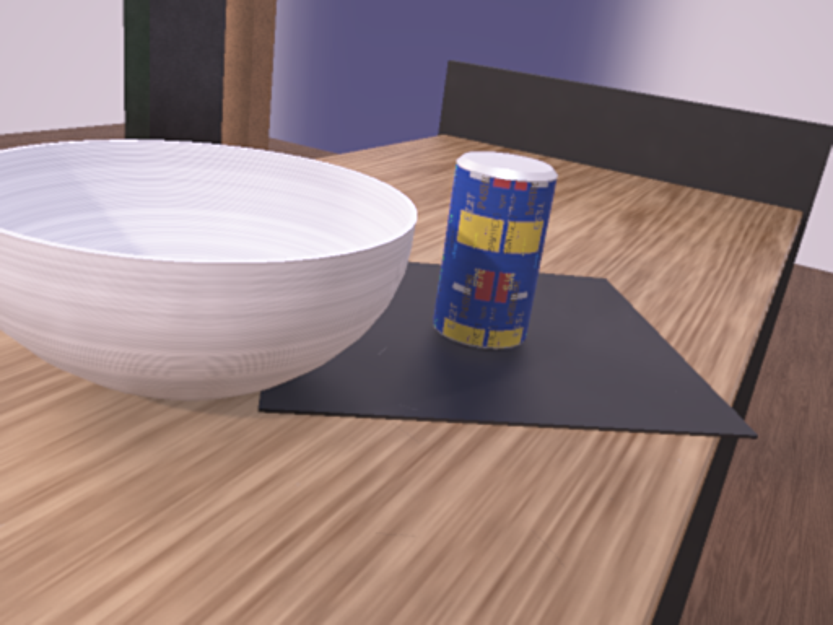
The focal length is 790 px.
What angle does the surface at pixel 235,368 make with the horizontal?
~57°
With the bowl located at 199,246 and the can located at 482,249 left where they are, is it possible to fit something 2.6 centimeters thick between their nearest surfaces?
yes
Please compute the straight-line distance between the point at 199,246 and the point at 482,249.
~18.9 centimeters
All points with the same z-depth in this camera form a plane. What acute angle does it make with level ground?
~68°
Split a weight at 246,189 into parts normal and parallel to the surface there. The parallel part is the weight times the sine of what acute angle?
~79°
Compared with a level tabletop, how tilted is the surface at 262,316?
~82°
